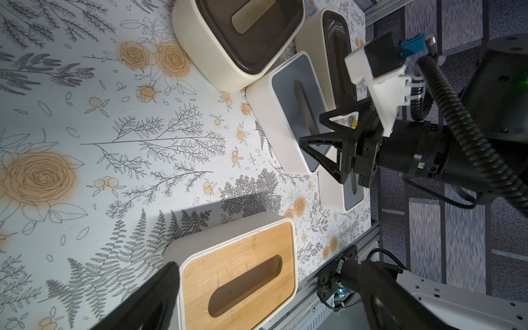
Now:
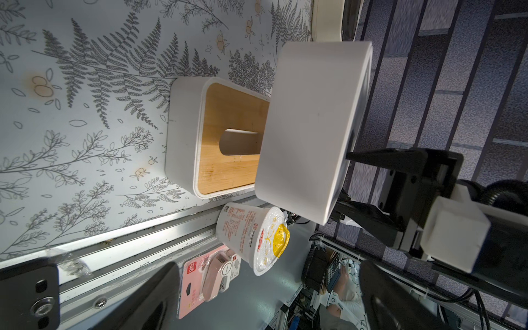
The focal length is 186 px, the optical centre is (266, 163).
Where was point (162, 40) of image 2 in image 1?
[148, 223]
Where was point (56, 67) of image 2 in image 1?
[58, 302]
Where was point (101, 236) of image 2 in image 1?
out of view
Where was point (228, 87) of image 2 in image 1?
[206, 254]
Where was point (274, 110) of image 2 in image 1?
out of view
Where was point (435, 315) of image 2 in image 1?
on the gripper
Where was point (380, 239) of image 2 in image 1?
moved
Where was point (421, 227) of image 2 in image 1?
out of view
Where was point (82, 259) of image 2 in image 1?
out of view
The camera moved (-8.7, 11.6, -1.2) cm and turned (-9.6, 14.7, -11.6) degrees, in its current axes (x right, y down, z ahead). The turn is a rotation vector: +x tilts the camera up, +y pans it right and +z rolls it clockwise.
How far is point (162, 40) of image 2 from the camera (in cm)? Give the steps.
In image 1: (148, 223)
Lens distortion: small, but non-square pixels can throw off triangulation
Estimated depth ~ 18.9 cm
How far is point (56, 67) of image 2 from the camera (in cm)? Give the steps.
In image 1: (58, 302)
Lens distortion: small, but non-square pixels can throw off triangulation
Estimated depth ~ 13.8 cm
